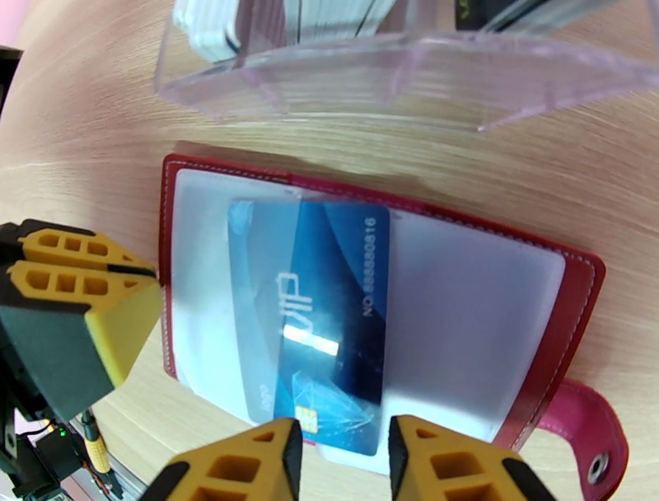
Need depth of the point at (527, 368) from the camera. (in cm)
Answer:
9 centimetres
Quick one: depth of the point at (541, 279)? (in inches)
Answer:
3 inches
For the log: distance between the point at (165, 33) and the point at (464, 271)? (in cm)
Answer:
16 centimetres
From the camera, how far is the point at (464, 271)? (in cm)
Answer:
9 centimetres
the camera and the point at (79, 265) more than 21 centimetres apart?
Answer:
No
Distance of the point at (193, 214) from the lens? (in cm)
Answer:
12 centimetres
